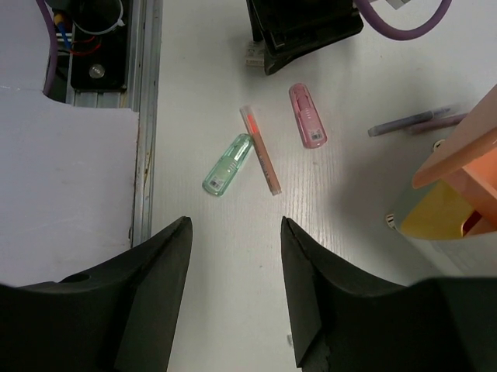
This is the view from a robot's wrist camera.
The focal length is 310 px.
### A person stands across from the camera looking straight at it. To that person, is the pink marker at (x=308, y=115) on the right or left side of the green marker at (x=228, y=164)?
left

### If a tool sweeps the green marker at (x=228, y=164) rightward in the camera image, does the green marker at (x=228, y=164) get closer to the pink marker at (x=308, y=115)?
yes

